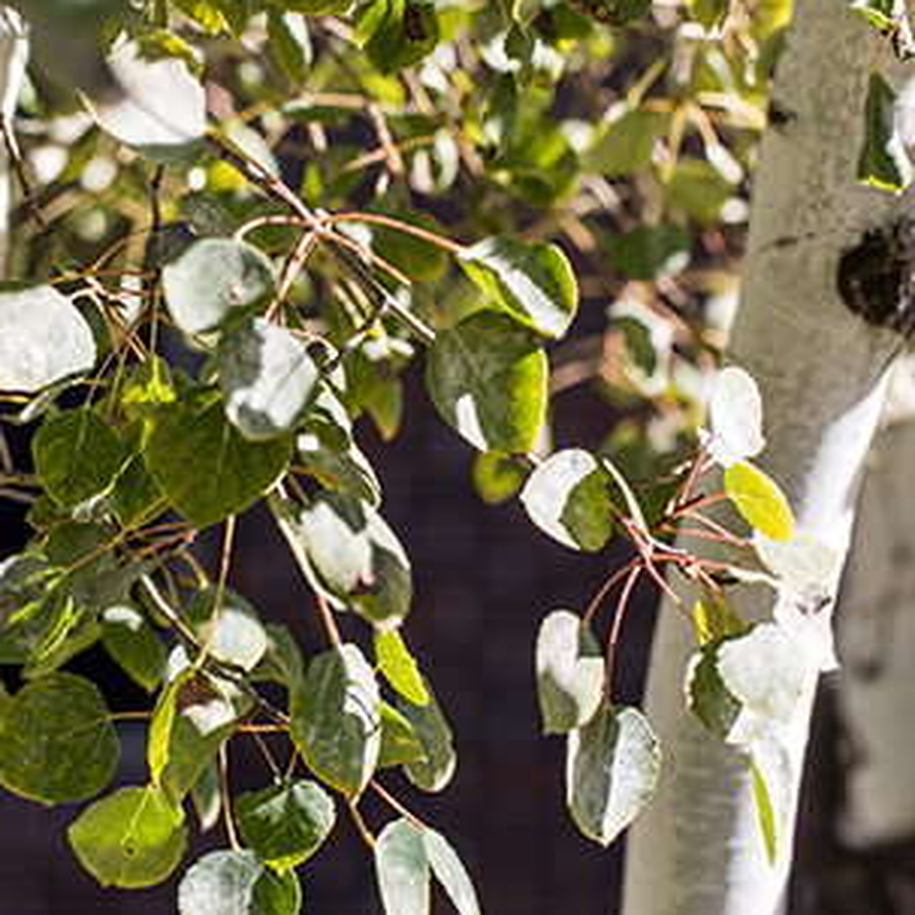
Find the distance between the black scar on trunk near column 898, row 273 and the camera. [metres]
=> 0.779
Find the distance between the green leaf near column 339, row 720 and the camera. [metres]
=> 0.599
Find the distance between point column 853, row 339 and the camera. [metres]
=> 0.788
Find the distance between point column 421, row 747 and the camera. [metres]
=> 0.634
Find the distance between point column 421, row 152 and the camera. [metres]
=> 0.976
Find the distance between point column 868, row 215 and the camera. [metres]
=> 0.783
